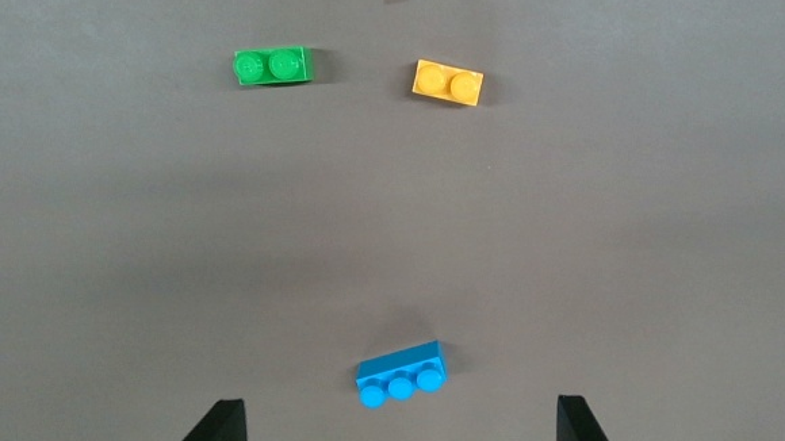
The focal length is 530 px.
**Question:** Would the green brick at 263,66 survive a crop that discards the right half of the image? Return JSON.
**Answer:** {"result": "yes"}

**Question:** Starting your eye at the blue brick at 393,375 in the image and moving it to the green brick at 263,66, does your gaze move left or right? Return JSON.
**Answer:** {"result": "left"}

**Question:** If a printer prints this photo starting from its top edge, which of the yellow block at 443,81 or the blue brick at 393,375 gets printed first? Return JSON.
**Answer:** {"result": "the yellow block"}

